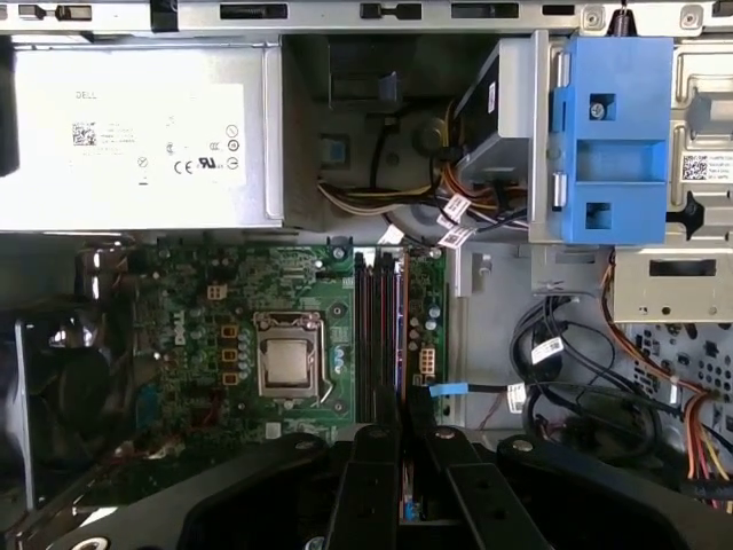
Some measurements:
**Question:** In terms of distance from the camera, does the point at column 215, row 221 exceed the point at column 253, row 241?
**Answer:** No

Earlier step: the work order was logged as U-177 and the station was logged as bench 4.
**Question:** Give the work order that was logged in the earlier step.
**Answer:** The work order was logged as U-177.

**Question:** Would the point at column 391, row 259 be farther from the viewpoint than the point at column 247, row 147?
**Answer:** Yes

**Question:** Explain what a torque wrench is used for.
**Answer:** A torque wrench is used to tighten a fastener to a specific torque.

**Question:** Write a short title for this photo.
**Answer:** Gripper inside an open desktop computer

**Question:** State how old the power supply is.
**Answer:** I can't tell the power supply's age from this photo.

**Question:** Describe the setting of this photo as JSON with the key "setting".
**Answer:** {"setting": "inside an open computer case"}

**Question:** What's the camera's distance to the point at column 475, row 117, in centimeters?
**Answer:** 23.5 cm

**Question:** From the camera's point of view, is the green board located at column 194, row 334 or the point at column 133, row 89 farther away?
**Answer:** The green board located at column 194, row 334

